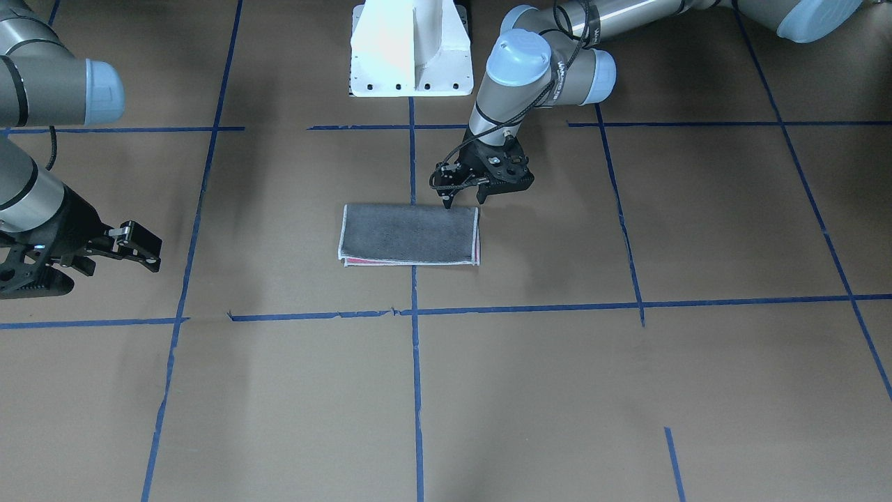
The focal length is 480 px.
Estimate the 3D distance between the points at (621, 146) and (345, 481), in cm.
81.7
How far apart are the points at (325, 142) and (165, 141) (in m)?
0.315
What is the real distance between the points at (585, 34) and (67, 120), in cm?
70.4
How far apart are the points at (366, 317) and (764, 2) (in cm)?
80.4
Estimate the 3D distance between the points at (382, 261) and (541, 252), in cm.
29.3
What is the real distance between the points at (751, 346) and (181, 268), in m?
1.007
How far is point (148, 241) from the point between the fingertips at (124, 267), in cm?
10.0
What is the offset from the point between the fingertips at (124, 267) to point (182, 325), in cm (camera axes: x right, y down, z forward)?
0.6, 10.1, 13.8
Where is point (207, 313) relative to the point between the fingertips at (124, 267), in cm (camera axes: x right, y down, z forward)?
4.2, 8.2, 14.7
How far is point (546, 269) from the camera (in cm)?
88.0
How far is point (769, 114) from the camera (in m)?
1.058
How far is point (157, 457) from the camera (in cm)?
72.6
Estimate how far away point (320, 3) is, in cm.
112.6
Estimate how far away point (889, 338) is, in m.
0.849
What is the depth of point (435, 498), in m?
0.718
